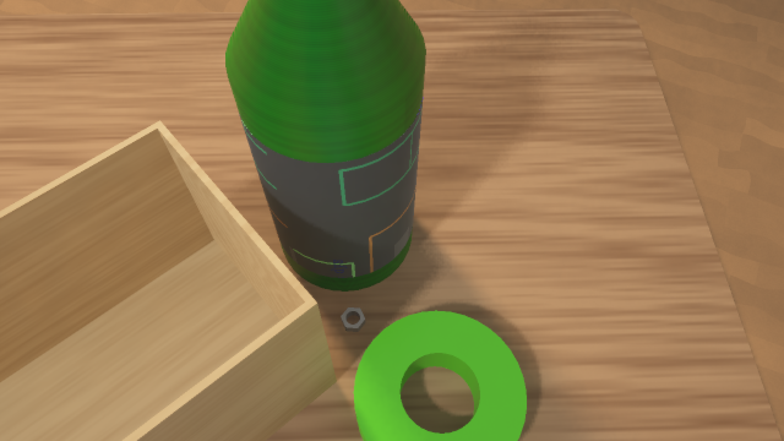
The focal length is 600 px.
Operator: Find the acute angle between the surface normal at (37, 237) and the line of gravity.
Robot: 90°.
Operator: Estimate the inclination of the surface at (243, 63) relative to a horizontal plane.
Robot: 60°.
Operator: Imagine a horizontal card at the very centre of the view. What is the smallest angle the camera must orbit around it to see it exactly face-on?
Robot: 31°.
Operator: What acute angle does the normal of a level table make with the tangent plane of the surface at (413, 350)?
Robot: 89°.
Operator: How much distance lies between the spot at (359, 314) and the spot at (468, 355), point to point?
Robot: 5 centimetres.
